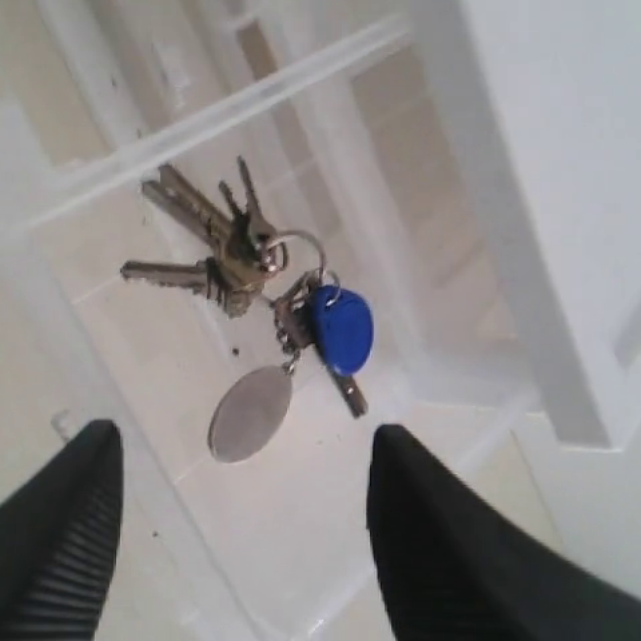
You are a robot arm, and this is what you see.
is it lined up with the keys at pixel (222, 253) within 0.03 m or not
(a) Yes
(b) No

a

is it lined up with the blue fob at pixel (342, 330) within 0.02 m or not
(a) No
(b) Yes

a

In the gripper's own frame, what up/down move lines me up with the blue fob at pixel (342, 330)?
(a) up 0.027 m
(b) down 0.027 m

b

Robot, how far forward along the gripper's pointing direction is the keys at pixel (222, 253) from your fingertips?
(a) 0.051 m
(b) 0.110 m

b

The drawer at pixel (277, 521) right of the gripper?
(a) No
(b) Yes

b

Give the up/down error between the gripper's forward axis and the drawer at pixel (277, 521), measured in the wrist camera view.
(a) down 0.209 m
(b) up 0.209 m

a

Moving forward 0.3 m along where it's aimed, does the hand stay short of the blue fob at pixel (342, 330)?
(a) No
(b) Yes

a

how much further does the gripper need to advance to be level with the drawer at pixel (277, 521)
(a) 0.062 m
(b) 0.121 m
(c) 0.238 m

c

